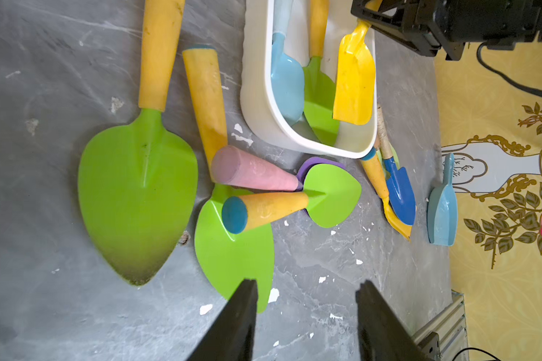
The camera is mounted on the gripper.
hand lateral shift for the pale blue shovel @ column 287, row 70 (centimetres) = 1.5 to the left
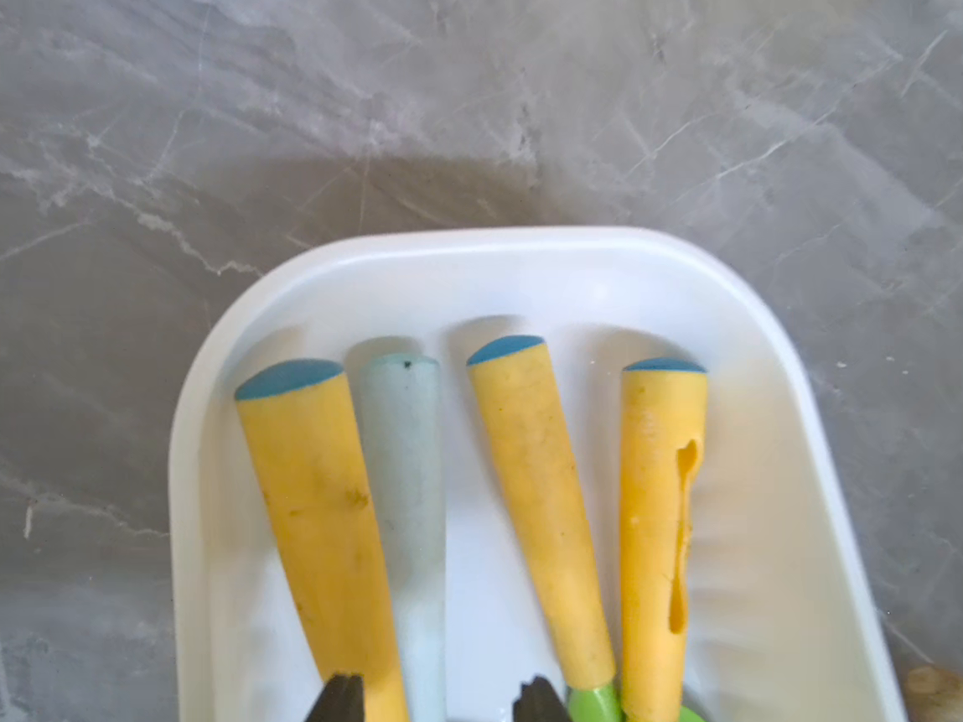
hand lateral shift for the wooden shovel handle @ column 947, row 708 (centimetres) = 17.9 to the right
